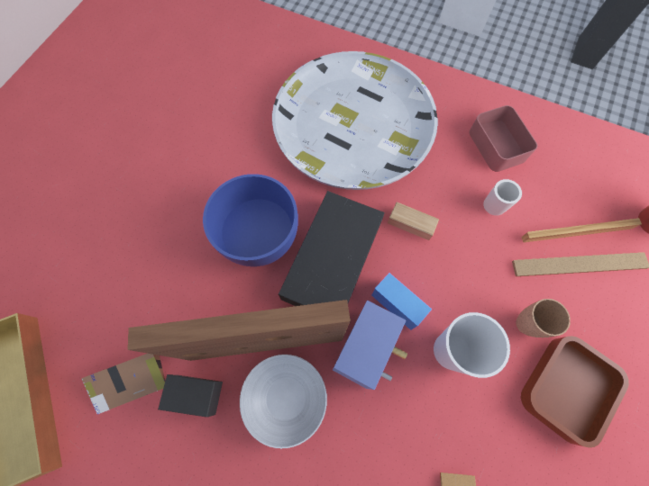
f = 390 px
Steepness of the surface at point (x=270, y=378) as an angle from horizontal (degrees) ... 32
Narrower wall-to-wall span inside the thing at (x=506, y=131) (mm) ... 64
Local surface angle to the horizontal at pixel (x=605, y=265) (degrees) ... 1
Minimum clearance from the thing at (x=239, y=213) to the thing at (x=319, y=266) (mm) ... 14
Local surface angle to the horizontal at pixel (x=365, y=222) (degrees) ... 0
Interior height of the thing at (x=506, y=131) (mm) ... 35
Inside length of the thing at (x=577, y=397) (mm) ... 104
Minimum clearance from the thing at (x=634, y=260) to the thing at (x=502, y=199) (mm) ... 75
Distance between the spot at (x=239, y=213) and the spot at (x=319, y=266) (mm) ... 160
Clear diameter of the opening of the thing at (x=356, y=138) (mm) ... 262
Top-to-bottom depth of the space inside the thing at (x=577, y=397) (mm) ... 20
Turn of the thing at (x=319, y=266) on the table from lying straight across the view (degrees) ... 67
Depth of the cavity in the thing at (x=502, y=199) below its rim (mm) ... 40
